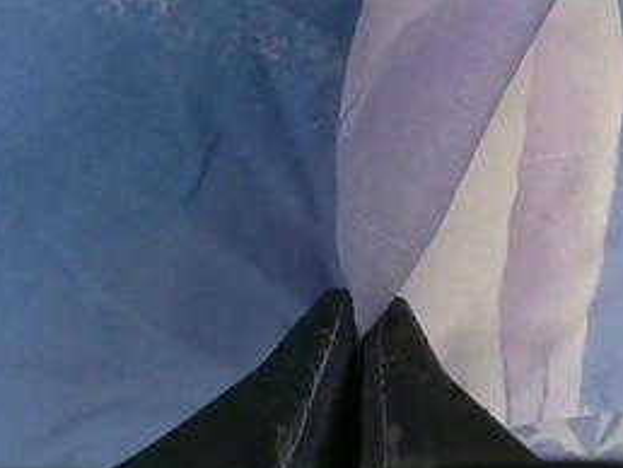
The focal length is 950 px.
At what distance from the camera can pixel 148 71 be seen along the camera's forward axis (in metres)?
0.187

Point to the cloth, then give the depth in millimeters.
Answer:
[194,95], 189 millimeters

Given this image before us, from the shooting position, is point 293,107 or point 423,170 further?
point 293,107

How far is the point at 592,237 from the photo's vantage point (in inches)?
6.74

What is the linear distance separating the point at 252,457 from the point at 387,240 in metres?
0.058

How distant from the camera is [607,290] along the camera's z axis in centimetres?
17.3

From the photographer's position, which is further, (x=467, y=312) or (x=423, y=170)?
(x=467, y=312)

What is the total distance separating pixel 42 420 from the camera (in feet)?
0.649

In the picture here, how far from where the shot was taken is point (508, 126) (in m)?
0.168

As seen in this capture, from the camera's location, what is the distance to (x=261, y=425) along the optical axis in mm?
92

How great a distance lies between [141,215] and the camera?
0.192m

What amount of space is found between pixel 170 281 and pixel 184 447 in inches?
4.31

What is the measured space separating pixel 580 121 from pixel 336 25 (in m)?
0.054

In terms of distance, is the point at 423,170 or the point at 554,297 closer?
the point at 423,170

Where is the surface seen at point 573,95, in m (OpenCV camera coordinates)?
(0.048, -0.025, 0.169)

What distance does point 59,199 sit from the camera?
0.189 m

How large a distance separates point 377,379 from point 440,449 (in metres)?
0.021

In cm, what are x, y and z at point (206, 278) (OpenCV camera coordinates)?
(-2.1, 0.9, 19.5)
